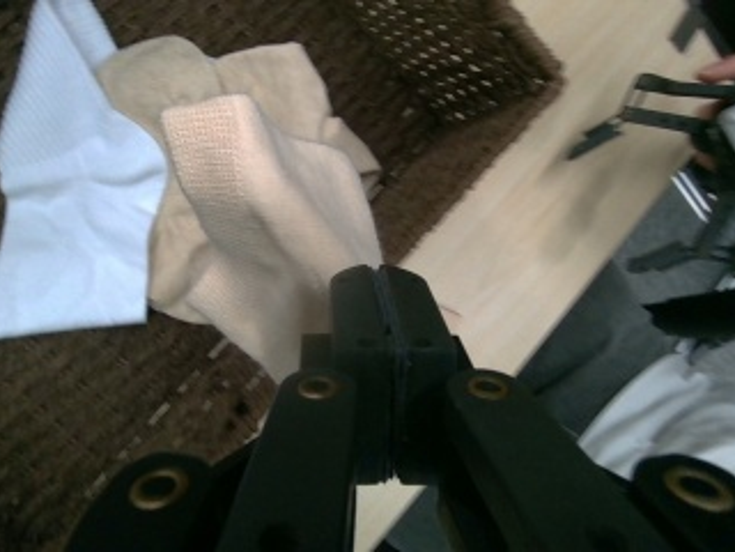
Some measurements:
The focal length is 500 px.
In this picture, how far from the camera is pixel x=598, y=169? 43.4 centimeters
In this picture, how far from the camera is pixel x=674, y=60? 46.7 centimeters
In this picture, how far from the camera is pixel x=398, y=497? 36.5 centimeters
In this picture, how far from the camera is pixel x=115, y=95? 26.3 centimeters
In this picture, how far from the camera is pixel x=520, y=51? 26.5 centimeters
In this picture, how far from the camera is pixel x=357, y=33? 34.2 centimeters
